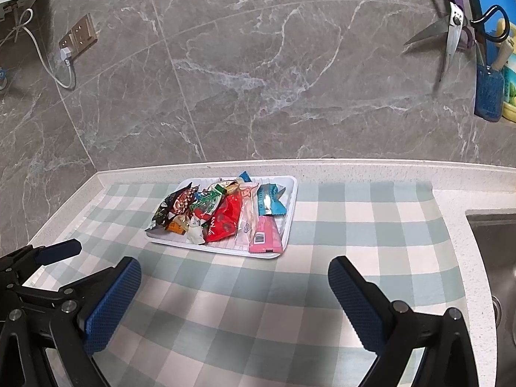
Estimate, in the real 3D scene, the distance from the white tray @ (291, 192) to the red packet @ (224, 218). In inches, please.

~5.6 in

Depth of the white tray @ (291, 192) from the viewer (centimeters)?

~42.7 cm

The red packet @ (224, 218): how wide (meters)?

~0.043 m

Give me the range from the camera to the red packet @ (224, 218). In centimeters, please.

~37.0 cm

